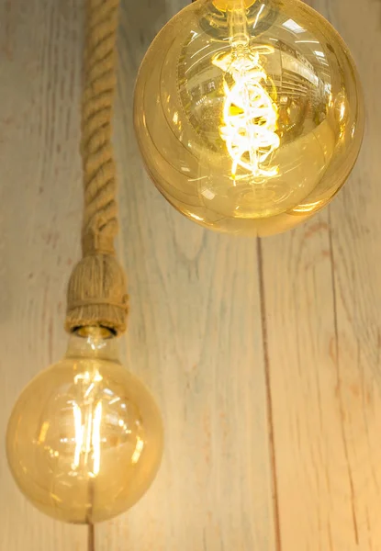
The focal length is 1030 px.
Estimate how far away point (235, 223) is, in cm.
73.7
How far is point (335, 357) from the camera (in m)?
1.03
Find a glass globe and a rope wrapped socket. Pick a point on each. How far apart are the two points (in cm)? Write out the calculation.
Glass globe: at (85, 435), depth: about 78.5 cm
Rope wrapped socket: at (97, 295), depth: about 80.6 cm
Difference across the image: about 10.6 cm
Depth difference = 80.6 - 78.5 = 2.1 cm
Distance = sqrt(difference across the image^2 + depth difference^2) = sqrt(10.6^2 + 2.1^2) = 10.8 cm
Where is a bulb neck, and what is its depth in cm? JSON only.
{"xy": [94, 344], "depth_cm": 82.8}
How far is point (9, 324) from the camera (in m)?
1.03
